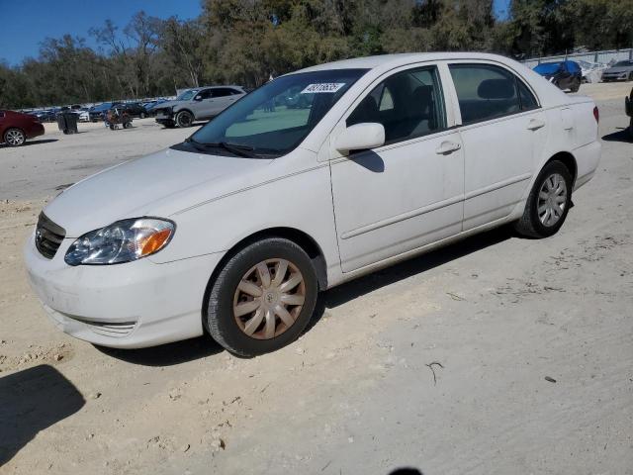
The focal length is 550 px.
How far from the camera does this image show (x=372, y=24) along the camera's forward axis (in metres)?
58.1

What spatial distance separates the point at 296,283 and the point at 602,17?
209 ft

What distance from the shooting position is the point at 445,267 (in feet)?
14.8

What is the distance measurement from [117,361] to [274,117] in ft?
7.01

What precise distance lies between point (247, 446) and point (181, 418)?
17.9 inches

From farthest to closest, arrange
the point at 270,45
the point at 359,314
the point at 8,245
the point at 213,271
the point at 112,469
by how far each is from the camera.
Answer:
the point at 270,45
the point at 8,245
the point at 359,314
the point at 213,271
the point at 112,469

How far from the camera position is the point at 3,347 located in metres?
3.69

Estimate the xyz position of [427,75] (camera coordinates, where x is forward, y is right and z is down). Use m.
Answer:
(3.98, 0.81, -1.18)

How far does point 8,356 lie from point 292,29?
53548mm

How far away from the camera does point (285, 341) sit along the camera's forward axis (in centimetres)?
339

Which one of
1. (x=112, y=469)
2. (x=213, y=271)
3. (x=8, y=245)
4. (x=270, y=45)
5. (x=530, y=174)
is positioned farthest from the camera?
(x=270, y=45)

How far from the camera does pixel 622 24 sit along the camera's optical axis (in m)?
52.9

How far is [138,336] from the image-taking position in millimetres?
2959

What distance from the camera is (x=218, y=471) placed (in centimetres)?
244

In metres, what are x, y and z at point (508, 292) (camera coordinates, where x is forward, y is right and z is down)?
(3.95, 1.39, 0.40)

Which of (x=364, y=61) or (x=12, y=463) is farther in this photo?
(x=364, y=61)

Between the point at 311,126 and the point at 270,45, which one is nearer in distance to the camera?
the point at 311,126

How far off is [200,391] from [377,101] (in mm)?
2174

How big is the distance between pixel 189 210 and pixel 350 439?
4.70 feet

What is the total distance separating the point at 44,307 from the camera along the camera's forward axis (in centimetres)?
330

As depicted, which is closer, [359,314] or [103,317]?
[103,317]

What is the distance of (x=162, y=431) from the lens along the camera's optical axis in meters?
2.73

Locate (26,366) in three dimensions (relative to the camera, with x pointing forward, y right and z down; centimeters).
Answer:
(345, -183, 81)
